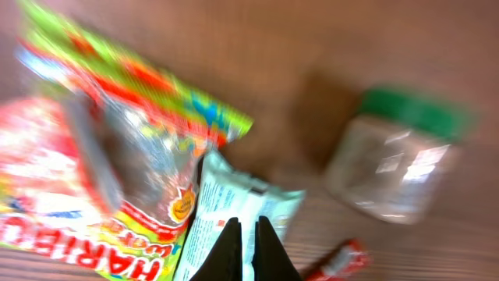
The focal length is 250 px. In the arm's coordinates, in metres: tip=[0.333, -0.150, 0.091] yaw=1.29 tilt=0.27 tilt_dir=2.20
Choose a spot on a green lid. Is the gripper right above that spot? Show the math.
Green lid: at (439, 124)
Going straight down, the gripper lands at: (225, 150)
Error right in the image ≈ 0.195 m
Error up in the image ≈ 0.017 m
Image right, in the arm's axes = (cos(yaw), sin(yaw)) = (cos(1.29), sin(1.29)) = (0.277, 0.961)
Image up, in the arm's axes = (-sin(yaw), cos(yaw)) = (-0.961, 0.277)
Move = error right * image right + error up * image up = 0.195 * (0.277, 0.961) + 0.017 * (-0.961, 0.277) = (0.038, 0.192) m
New position = tip + move = (0.333, -0.150) + (0.038, 0.192) = (0.371, 0.042) m
Distance to move = sqrt(0.038^2 + 0.192^2) = 0.196 m
Lined up (within 0.02 m)? 0.196 >= 0.02, so no
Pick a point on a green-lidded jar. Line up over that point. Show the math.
Green-lidded jar: at (391, 161)
Going straight down, the gripper lands at: (225, 150)
Error right in the image ≈ 0.098 m
Error up in the image ≈ 0.006 m (measured parallel to the ground, though from here the point appears below the landing spot)
Image right, in the arm's axes = (cos(yaw), sin(yaw)) = (cos(1.29), sin(1.29)) = (0.277, 0.961)
Image up, in the arm's axes = (-sin(yaw), cos(yaw)) = (-0.961, 0.277)
Move = error right * image right + error up * image up = 0.098 * (0.277, 0.961) + 0.006 * (-0.961, 0.277) = (0.021, 0.096) m
New position = tip + move = (0.333, -0.150) + (0.021, 0.096) = (0.354, -0.054) m
Distance to move = sqrt(0.021^2 + 0.096^2) = 0.098 m
Lined up to begin with (within 0.02 m)? 0.098 >= 0.02, so no
